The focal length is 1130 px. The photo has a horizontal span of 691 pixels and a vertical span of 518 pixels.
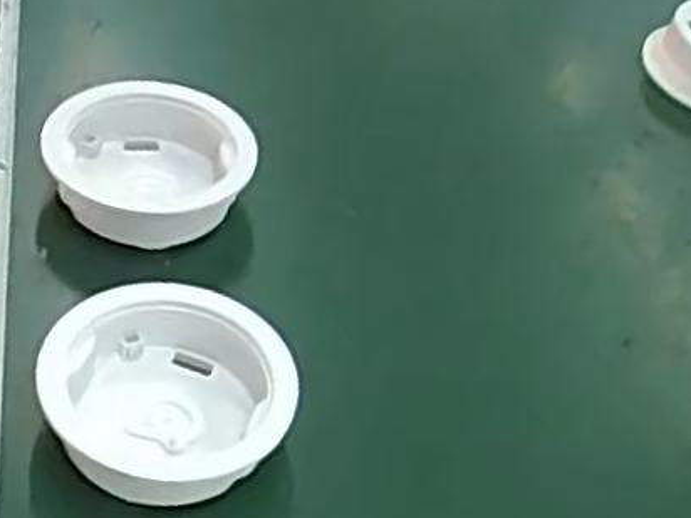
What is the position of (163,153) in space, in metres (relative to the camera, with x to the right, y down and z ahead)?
(-0.068, -0.040, 0.422)

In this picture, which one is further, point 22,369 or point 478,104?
point 478,104

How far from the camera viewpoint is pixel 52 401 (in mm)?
308

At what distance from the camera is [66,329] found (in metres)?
0.325

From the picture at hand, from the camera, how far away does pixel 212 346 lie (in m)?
0.350

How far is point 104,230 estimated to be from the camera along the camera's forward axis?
0.383 m

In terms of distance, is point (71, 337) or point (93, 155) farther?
point (93, 155)

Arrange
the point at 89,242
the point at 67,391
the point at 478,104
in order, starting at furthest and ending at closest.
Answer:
1. the point at 478,104
2. the point at 89,242
3. the point at 67,391

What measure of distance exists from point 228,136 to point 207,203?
4.2 cm

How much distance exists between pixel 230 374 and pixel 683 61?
0.946 feet

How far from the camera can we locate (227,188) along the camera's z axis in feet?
1.261

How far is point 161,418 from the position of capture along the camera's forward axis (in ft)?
1.097

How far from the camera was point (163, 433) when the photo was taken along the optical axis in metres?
0.328

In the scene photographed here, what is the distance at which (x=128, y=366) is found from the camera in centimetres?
34.8

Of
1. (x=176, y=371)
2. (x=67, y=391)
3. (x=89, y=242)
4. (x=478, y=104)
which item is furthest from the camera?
(x=478, y=104)

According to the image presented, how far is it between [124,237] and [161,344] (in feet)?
0.170

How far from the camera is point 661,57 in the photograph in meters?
0.541

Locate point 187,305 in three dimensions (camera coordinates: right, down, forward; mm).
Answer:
(-49, 14, 346)

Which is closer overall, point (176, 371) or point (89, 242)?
point (176, 371)

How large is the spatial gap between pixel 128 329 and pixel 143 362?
13 mm

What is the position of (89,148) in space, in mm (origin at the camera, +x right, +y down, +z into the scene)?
(-94, -41, 409)

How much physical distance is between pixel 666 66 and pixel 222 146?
23.4cm
